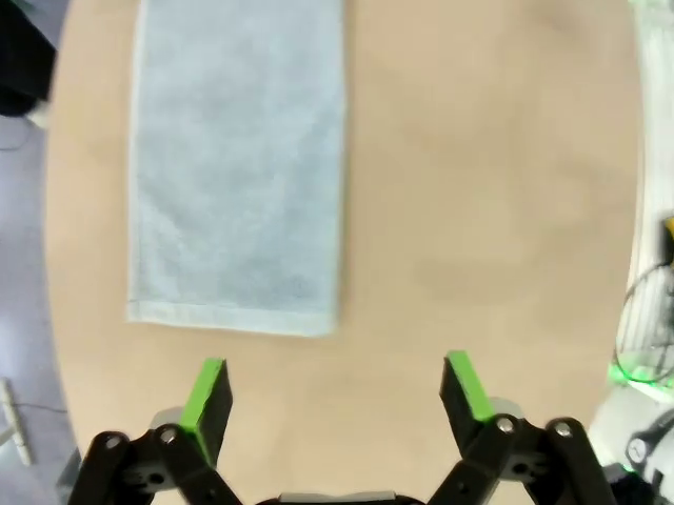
**Question:** does the point at (292, 311) exceed 50 centimeters in distance from the camera
Answer in JSON.
**Answer:** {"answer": false}

**Question:** What distance is the point at (205, 179) from the camera at, in cm? Answer in JSON.
**Answer:** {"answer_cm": 29.3}

**Question:** depth of the point at (152, 57)
Report lengths in cm. Answer in JSON.
**Answer:** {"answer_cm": 27.1}

**Question:** Estimate the real-world distance between the point at (152, 57) and the point at (615, 181). Report lengths in cm. Answer in JSON.
**Answer:** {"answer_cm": 45.0}

